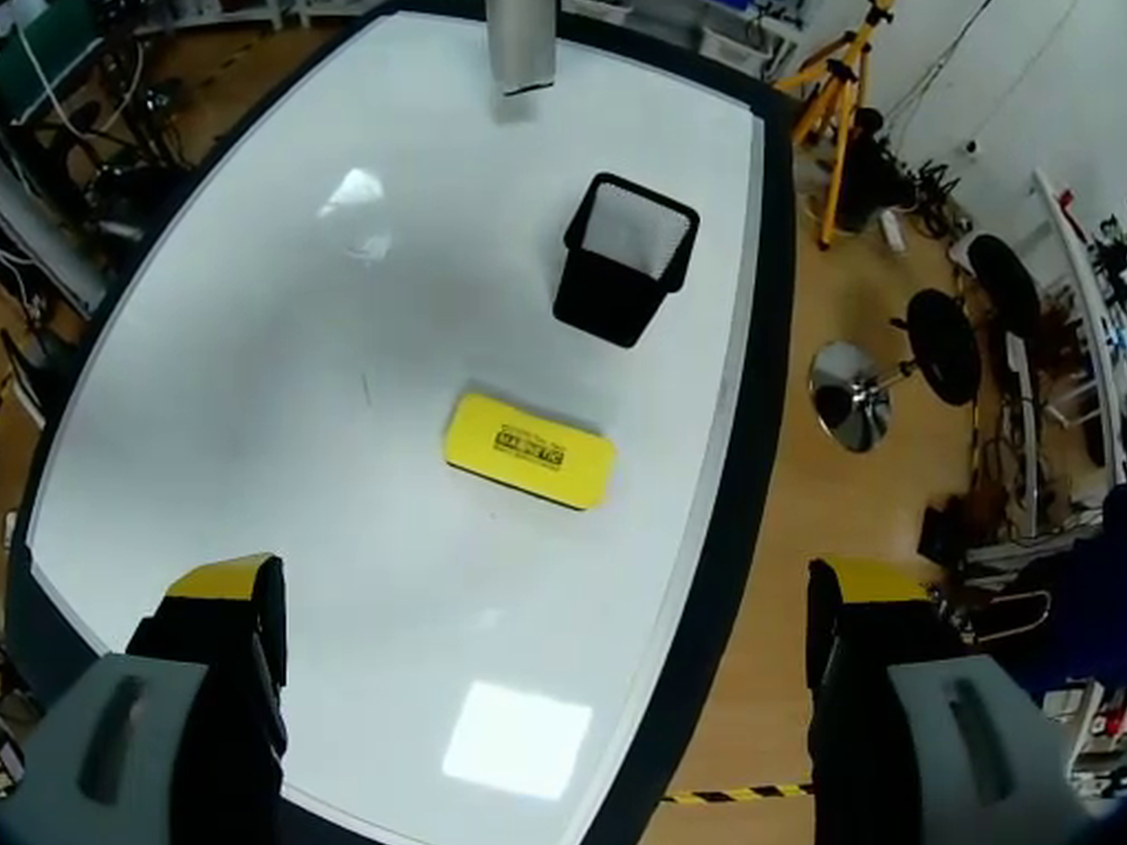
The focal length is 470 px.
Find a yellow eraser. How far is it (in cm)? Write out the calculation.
Position in the image: (557, 463)
Endpoints: (449, 424), (607, 479)
Size in pixels = √((607 - 449)² + (479 - 424)²) = 167 px
Real size ≈ 11.1 cm
Depth = focal length · real size / size in pixels = 470 · 11.1 / 167 = 31.2 cm
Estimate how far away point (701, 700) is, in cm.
27.2
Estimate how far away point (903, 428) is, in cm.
127.9
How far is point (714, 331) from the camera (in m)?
0.383
